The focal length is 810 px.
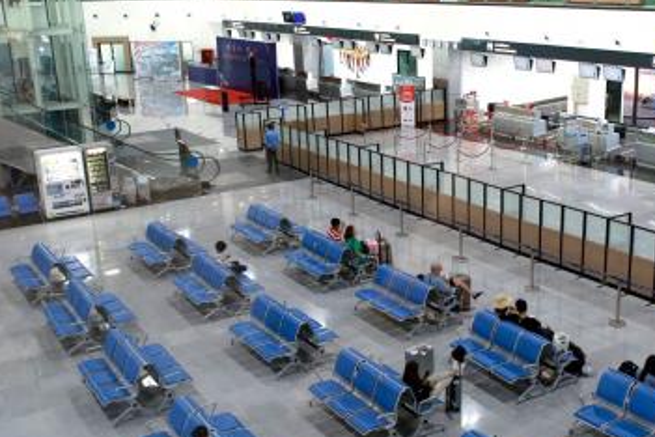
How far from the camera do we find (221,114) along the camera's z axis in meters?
35.5

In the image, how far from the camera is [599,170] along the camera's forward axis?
22.9 metres

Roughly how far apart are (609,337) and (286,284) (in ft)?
19.6

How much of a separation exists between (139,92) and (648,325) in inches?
1378

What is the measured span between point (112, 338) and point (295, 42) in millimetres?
31864

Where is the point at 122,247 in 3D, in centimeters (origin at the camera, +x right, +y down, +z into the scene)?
(-436, 64, 1799)

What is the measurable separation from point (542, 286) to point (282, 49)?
36.0 metres

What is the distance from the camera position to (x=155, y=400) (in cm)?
1108

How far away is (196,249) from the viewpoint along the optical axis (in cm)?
1563

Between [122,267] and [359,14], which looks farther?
[359,14]

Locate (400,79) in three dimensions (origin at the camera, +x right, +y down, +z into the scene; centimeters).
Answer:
(304, -573, 3334)

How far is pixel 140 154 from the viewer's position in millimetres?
22297

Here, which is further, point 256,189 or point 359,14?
point 359,14

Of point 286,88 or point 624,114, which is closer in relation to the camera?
point 624,114

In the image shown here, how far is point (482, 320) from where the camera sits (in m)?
11.4

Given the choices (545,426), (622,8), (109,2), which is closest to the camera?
(545,426)

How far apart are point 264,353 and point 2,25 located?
15003 mm

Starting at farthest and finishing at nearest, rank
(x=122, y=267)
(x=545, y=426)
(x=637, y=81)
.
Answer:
(x=637, y=81) > (x=122, y=267) > (x=545, y=426)

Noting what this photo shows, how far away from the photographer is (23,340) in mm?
13554

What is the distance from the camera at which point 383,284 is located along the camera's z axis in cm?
1363

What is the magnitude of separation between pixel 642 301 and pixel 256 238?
7.83m

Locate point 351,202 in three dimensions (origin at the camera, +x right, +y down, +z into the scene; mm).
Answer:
(624, -388, 20056)

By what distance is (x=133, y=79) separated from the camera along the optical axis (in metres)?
48.6
